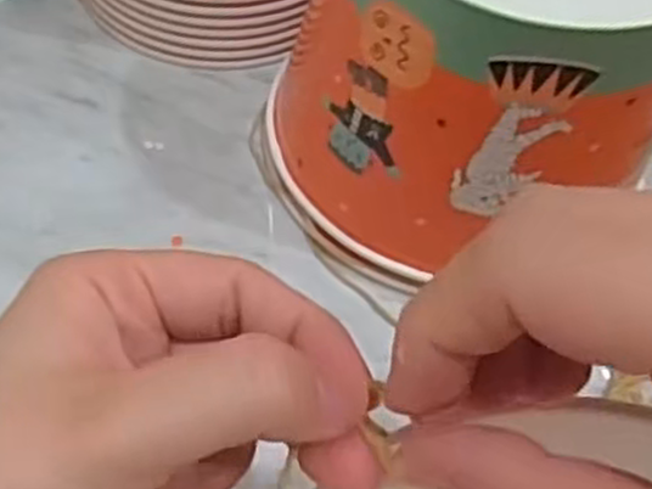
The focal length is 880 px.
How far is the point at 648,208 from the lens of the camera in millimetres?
173

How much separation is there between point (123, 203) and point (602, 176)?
7.72 inches

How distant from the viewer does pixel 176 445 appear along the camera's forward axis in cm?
18.3

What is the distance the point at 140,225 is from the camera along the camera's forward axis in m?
0.398

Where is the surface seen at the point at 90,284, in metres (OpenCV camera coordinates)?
(-0.057, 0.010, 0.212)

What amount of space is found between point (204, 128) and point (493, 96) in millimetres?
165

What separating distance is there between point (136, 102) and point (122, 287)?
0.240m

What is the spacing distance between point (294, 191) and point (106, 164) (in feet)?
0.298

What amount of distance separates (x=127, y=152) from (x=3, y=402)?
0.244 m

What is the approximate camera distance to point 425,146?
341 millimetres

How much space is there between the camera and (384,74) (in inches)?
12.94

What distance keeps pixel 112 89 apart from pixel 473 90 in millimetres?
200

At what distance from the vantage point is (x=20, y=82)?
1.420 ft

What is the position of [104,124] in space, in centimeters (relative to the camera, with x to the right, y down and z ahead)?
(-11.0, -5.9, 42.5)

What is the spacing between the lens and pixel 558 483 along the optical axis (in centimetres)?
18.8

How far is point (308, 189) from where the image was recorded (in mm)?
399

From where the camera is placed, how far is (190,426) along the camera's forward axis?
182mm

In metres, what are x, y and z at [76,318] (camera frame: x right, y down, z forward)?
(-0.059, 0.018, 0.206)
